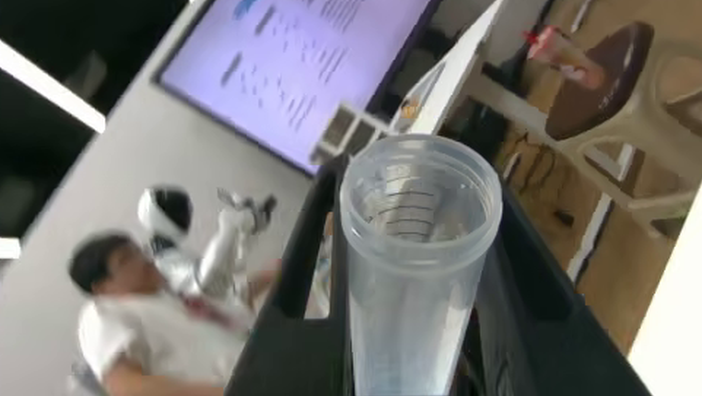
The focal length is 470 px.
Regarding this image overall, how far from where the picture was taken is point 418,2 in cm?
293.1

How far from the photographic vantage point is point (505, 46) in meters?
3.360

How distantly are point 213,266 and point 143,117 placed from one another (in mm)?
1690

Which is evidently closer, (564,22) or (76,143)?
(564,22)

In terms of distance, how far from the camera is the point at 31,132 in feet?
12.387

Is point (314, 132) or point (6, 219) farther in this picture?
point (6, 219)

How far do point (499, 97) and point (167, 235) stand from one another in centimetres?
130.3

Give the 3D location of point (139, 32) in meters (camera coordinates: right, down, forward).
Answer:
(-1.768, -1.381, 3.970)

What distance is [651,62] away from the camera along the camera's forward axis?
104.0 centimetres

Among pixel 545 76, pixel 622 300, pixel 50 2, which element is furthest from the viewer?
pixel 50 2

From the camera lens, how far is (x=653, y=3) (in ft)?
6.769

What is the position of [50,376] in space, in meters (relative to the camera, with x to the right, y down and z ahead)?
(-1.543, 0.915, 2.464)

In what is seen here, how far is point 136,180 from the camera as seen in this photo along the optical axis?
8.884 feet

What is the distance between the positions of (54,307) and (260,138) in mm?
1402

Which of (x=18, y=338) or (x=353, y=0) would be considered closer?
(x=18, y=338)

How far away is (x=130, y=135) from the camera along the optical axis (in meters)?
2.732

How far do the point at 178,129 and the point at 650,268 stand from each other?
96.42 inches

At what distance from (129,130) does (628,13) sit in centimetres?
272.7

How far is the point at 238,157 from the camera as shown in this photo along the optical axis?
2.836 m

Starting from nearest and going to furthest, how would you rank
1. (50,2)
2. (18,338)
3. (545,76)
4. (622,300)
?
(622,300) → (18,338) → (545,76) → (50,2)

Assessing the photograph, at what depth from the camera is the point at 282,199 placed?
286.4 centimetres

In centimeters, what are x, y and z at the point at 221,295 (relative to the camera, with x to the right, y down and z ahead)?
(-39.7, 29.9, 146.1)

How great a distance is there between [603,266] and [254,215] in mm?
1123
